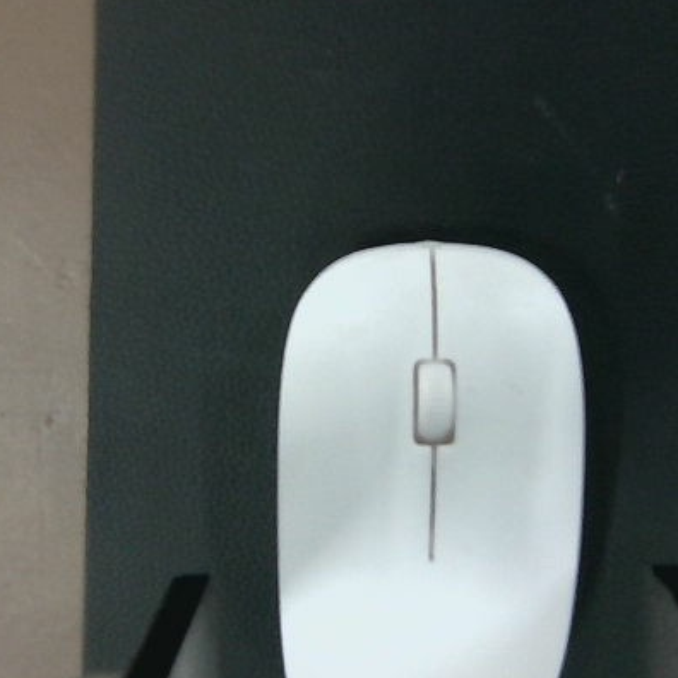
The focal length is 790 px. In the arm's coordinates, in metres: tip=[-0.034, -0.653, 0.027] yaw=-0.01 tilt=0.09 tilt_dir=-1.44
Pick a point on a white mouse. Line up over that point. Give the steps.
White mouse: pixel (434, 386)
Where the gripper would land: (426, 601)
Error right in the image ≈ 0.001 m
Error up in the image ≈ 0.046 m
Image right, in the arm's axes = (cos(yaw), sin(yaw)) = (cos(-0.01), sin(-0.01)) = (1.000, -0.010)
Image up, in the arm's axes = (-sin(yaw), cos(yaw)) = (0.010, 1.000)
Move = error right × image right + error up × image up = 0.001 × (1.000, -0.010) + 0.046 × (0.010, 1.000) = (0.001, 0.046) m
Goal = tip + move = (-0.034, -0.653) + (0.001, 0.046) = (-0.033, -0.607) m
Distance to move = √(0.001² + 0.046²) = 0.046 m
Already lined up (within 0.02 m)? 0.046 ≥ 0.02, so no
